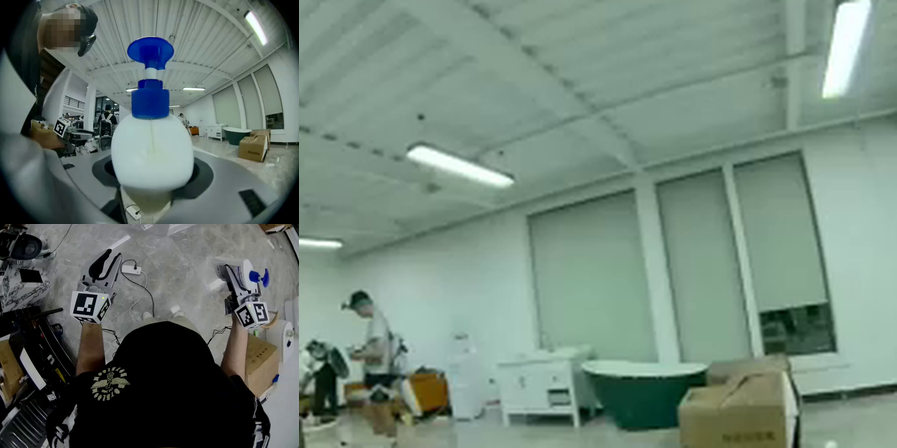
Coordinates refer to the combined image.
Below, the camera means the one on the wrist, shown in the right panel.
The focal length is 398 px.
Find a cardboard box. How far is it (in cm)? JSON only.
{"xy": [739, 417], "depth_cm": 253.1}
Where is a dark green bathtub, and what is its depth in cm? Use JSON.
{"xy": [673, 388], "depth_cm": 356.2}
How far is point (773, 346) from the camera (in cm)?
401.0
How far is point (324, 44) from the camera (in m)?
1.862
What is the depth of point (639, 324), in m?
4.530
